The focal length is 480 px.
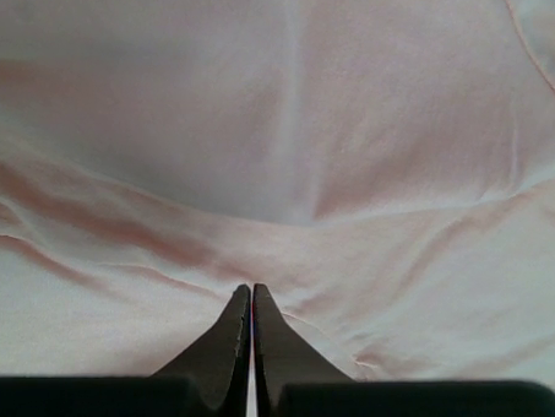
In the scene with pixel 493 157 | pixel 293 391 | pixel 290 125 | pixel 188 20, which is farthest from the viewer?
pixel 493 157

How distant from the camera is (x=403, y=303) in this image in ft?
0.683

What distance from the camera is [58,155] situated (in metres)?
0.119

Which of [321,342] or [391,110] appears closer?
[391,110]

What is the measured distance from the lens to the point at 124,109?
0.396ft

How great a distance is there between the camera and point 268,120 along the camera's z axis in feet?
0.460

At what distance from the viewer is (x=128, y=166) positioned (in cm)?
12.8

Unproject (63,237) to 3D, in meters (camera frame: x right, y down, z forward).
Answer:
(-0.059, 0.008, 0.126)

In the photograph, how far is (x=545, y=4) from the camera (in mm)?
159

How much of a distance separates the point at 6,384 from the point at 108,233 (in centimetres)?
10.5

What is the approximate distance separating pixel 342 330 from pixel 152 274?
0.089m

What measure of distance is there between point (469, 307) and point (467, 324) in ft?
0.039

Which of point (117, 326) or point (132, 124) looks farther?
point (117, 326)

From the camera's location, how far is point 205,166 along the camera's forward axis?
139 millimetres

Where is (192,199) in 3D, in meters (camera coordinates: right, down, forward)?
(-0.026, -0.003, 0.142)

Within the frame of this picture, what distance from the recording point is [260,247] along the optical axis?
0.162 metres

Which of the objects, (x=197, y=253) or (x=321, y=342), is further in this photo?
(x=321, y=342)

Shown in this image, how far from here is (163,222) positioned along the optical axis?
0.461 ft

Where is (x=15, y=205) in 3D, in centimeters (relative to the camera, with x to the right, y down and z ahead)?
(-6.8, -0.1, 11.8)

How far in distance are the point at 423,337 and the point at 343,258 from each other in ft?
0.257

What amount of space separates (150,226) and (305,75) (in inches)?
2.48

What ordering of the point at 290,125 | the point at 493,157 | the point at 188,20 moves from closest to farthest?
the point at 188,20, the point at 290,125, the point at 493,157

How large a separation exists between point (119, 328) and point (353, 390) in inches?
5.21
